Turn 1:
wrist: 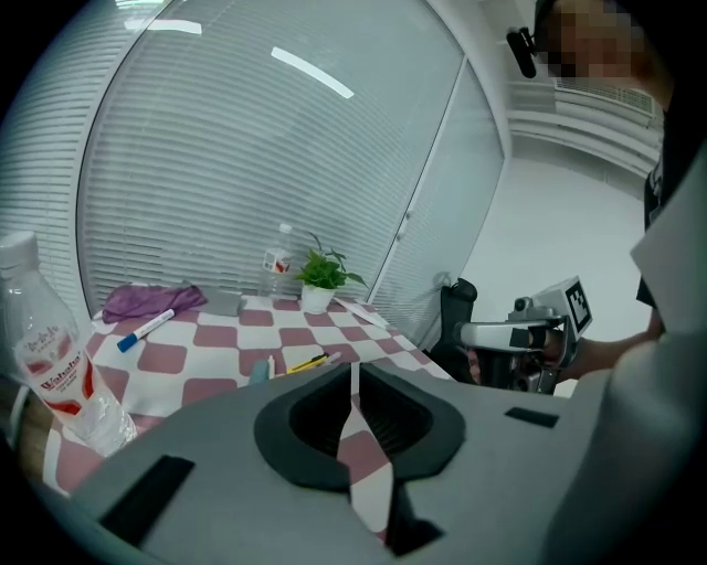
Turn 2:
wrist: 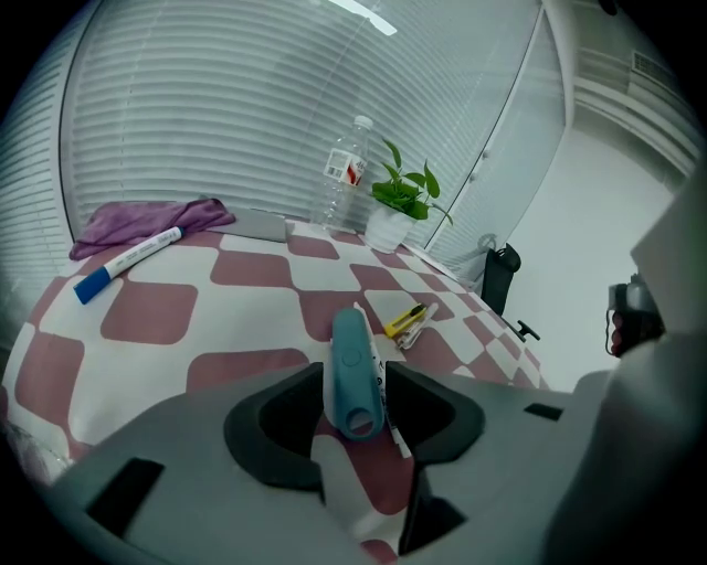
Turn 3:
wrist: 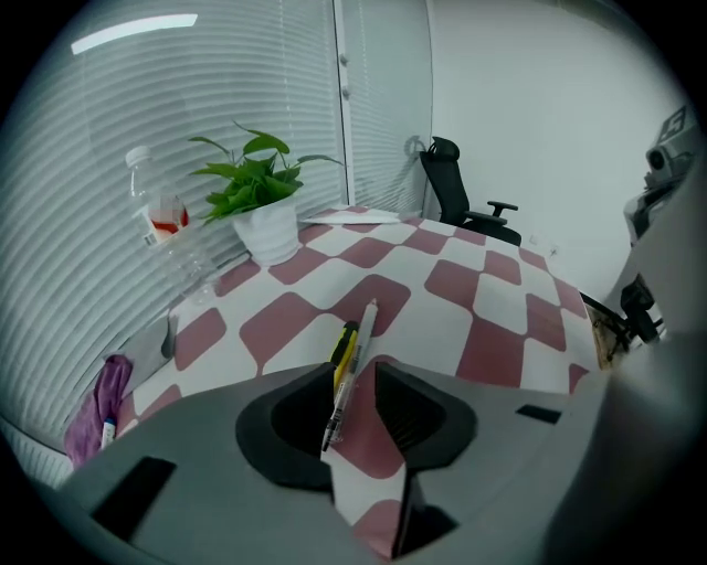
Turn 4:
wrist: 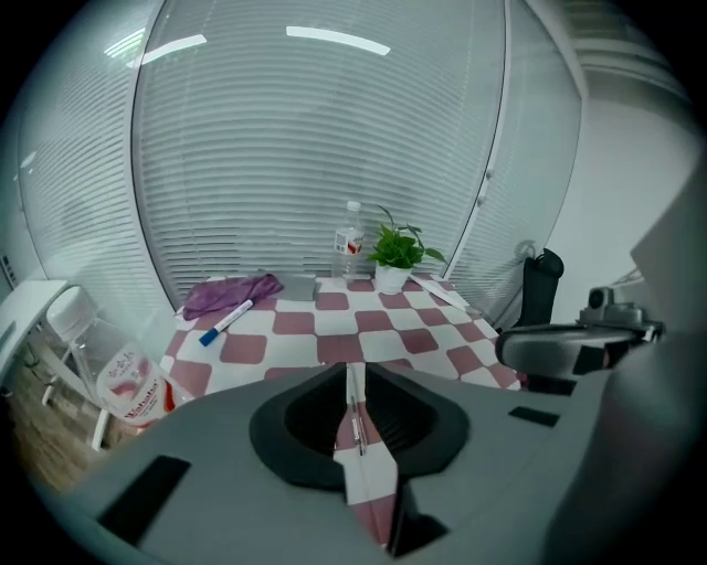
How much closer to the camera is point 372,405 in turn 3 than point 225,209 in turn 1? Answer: 247 mm
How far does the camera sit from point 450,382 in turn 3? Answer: 63 mm
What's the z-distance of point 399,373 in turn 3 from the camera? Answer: 82 mm
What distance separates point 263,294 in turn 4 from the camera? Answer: 376 mm
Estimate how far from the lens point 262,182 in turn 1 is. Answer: 379 mm
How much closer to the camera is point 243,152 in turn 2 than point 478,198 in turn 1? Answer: 835 mm
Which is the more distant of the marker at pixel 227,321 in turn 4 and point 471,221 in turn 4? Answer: Point 471,221 in turn 4
